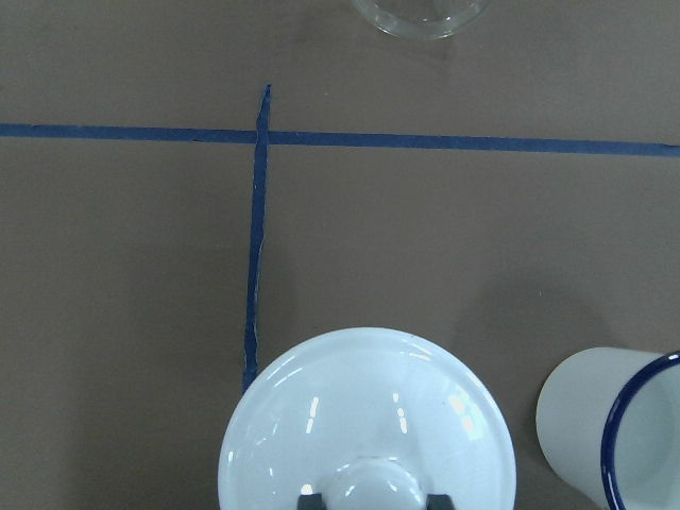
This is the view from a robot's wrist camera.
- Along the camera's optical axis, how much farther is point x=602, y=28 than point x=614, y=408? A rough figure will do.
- ~5 inches
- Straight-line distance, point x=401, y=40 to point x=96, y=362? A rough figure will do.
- ~12 inches
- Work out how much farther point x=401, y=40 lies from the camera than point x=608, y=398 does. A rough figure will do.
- ~4 inches
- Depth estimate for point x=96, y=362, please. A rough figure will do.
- ~13 inches
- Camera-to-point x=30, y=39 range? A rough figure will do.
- ~14 inches
